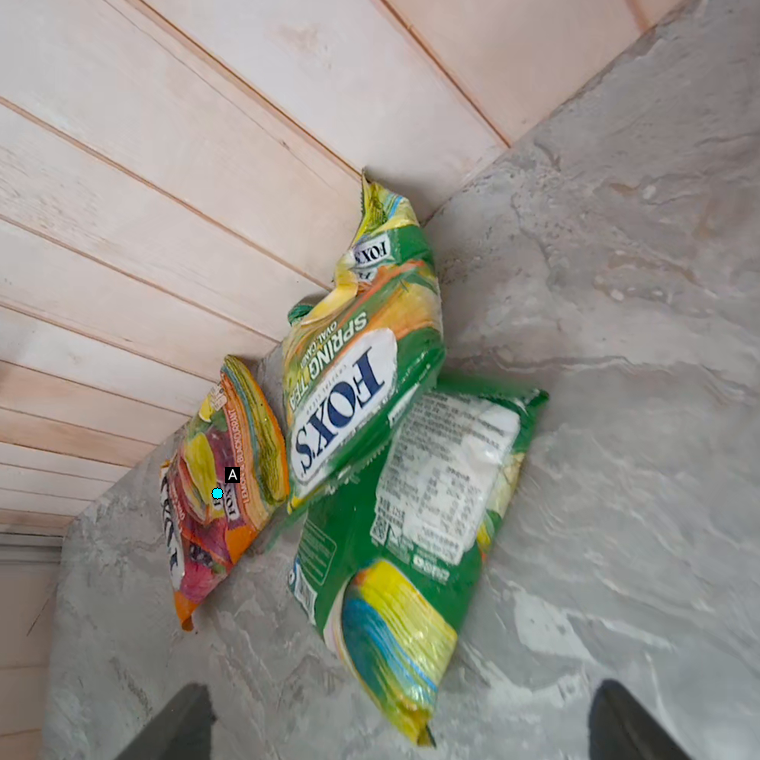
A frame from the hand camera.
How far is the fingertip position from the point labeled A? roughly 0.286 m
